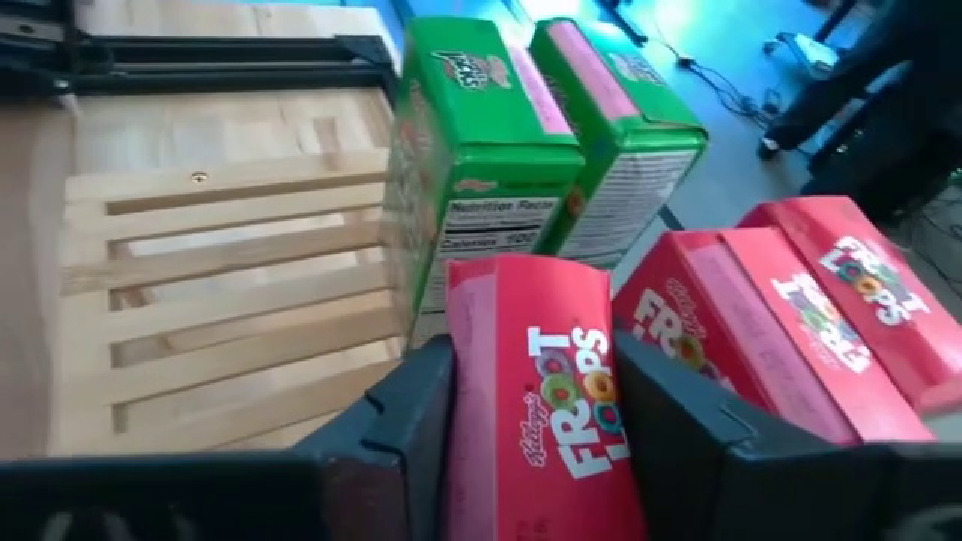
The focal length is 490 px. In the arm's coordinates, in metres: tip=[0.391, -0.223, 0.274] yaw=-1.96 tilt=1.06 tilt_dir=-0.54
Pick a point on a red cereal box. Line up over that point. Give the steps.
Red cereal box: at (549, 406)
Where the gripper would land: (536, 353)
Gap right in the image ≈ -0.005 m, ignoring height (the point only appears right of the landing spot because of the viewpoint)
Gap up in the image ≈ -0.020 m
Image right, in the arm's axes = (cos(yaw), sin(yaw)) = (cos(-1.96), sin(-1.96)) = (-0.379, -0.925)
Image up, in the arm's axes = (-sin(yaw), cos(yaw)) = (0.925, -0.379)
Move = gap right × image right + gap up × image up = -0.005 × (-0.379, -0.925) + (-0.020) × (0.925, -0.379) = (-0.017, 0.012) m
New position = tip + move = (0.391, -0.223) + (-0.017, 0.012) = (0.374, -0.211) m
Length of the move = √((-0.017)² + 0.012²) = 0.021 m
Already lined up (within 0.02 m)? 0.021 ≥ 0.02, so no
